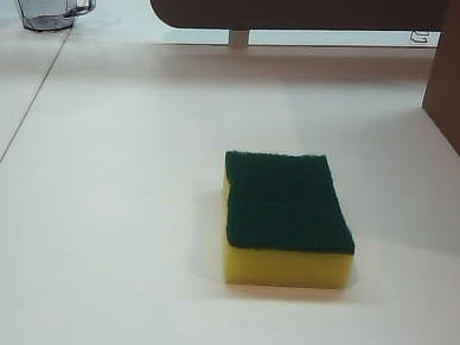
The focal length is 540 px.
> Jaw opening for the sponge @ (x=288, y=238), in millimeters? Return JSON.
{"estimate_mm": 67}
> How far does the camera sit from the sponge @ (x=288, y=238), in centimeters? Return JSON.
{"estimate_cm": 29.9}
